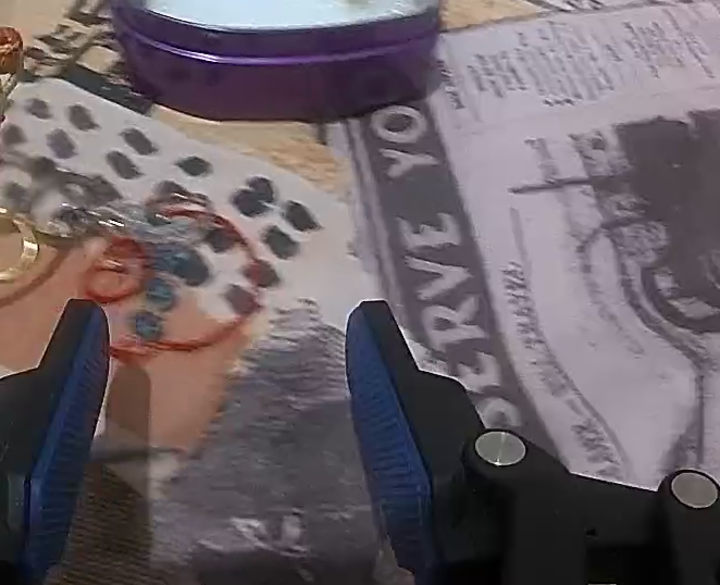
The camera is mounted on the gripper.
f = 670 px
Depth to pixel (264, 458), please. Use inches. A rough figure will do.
5 inches.
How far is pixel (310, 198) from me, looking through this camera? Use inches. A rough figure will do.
7 inches.
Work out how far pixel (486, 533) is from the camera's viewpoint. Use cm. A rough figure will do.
8 centimetres.
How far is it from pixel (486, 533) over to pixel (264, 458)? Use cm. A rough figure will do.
7 centimetres.
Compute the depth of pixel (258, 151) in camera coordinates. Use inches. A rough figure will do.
7 inches.
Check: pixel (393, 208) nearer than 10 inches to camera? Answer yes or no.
Yes.
